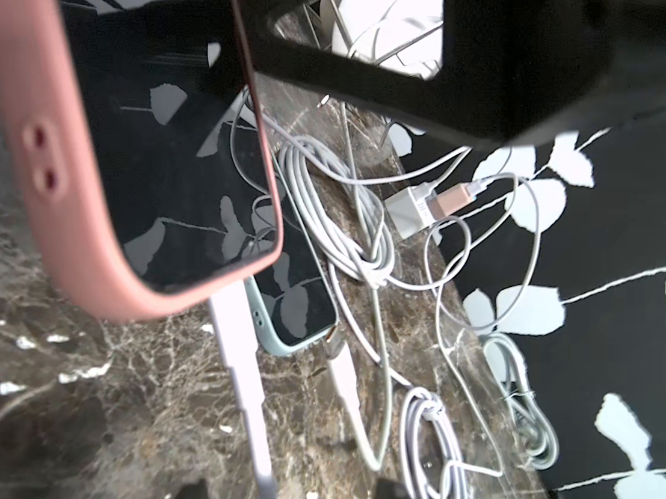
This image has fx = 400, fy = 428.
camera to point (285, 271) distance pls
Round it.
It's 23 centimeters away.
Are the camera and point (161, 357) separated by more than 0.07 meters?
Yes
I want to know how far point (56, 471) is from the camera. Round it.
Looks like 10 centimeters.
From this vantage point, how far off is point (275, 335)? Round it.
Approximately 20 centimeters.
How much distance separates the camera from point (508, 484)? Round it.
The camera is 43 centimeters from point (508, 484).
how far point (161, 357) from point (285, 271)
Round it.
9 centimeters
